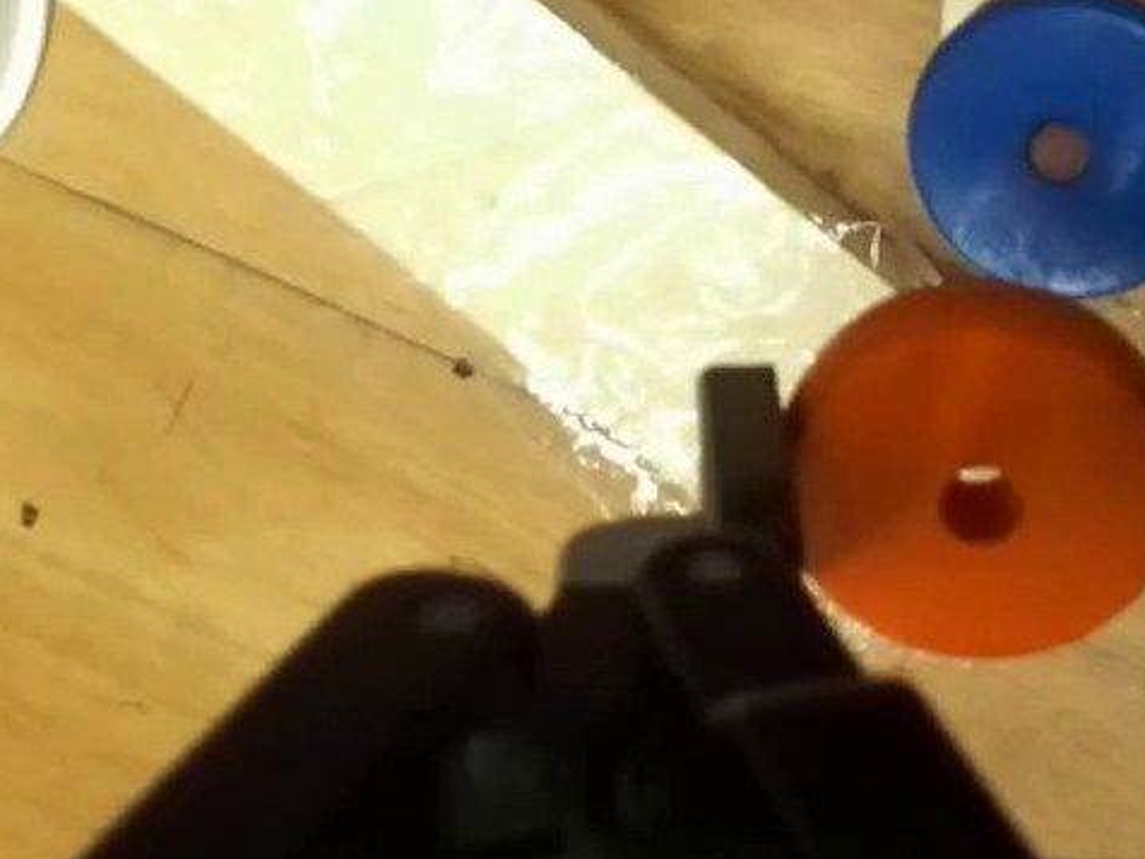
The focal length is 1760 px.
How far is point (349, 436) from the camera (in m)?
0.333
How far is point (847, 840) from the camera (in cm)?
9.0
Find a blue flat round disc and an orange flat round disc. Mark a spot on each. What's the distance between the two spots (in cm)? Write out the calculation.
Blue flat round disc: pixel (1071, 68), depth ≈ 20.1 cm
Orange flat round disc: pixel (994, 410), depth ≈ 15.4 cm
Gap in the image plane ≈ 3.9 cm
Depth gap = 20.1 - 15.4 = 4.7 cm
Total distance = sqrt(gap in the image plane^2 + depth gap^2) = sqrt(3.9^2 + 4.7^2) = 6.1 cm
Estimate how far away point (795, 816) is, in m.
0.092
